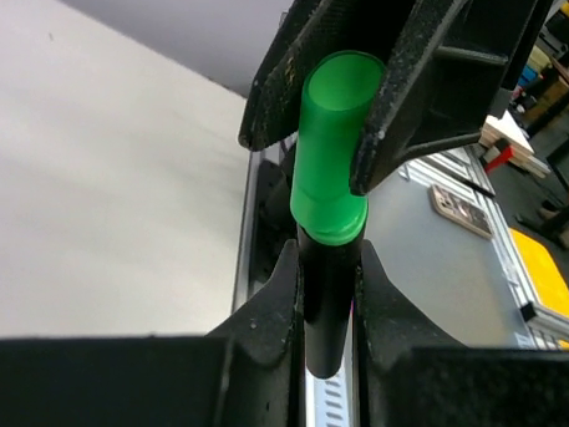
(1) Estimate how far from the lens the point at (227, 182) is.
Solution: Maybe 0.609 m.
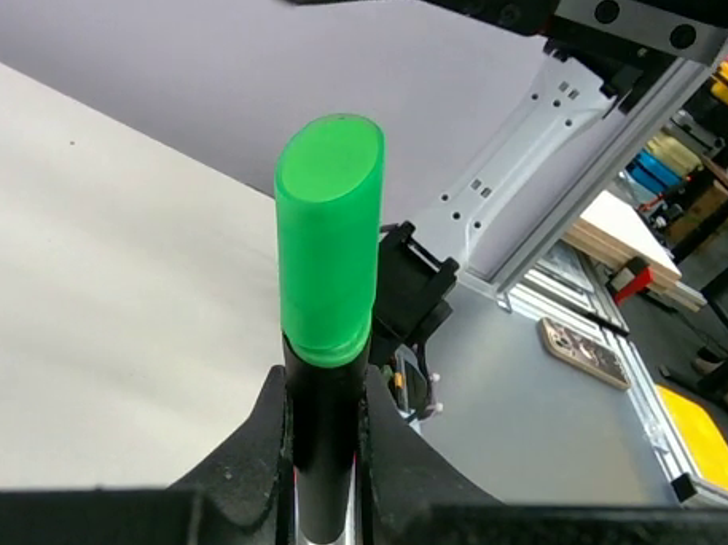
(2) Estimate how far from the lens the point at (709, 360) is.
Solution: Maybe 3.618 m.
